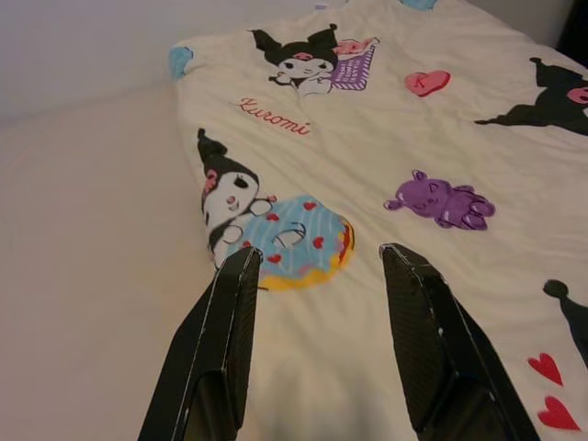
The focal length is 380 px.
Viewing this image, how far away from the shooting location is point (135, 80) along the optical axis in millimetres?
886

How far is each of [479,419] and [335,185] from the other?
43.5 centimetres

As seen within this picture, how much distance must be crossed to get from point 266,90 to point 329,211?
34.6 cm

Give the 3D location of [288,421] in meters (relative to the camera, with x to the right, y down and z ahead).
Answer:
(-0.007, 0.162, 0.308)

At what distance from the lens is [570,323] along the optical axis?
33.2 centimetres

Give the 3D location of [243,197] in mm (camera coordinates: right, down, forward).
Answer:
(-64, -30, 453)

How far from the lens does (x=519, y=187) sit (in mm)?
460

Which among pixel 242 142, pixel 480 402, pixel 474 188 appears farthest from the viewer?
pixel 242 142

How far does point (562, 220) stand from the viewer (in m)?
0.415

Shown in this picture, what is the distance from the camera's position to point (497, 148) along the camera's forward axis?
0.514m

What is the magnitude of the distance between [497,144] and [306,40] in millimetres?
478

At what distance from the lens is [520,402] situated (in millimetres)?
63

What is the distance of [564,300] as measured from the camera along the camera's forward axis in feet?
1.148

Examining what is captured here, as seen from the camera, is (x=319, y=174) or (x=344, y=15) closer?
(x=319, y=174)

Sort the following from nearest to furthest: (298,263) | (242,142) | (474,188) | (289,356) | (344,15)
(289,356) → (298,263) → (474,188) → (242,142) → (344,15)

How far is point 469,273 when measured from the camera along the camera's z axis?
0.386 meters

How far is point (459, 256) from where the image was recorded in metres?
0.397

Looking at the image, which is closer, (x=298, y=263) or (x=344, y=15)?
(x=298, y=263)

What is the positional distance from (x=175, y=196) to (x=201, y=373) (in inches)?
19.68

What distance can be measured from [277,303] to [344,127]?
34.9 cm

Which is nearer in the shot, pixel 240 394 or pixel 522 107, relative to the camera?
pixel 240 394

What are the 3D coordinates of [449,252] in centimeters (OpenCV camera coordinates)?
(16.2, 3.2, 40.2)
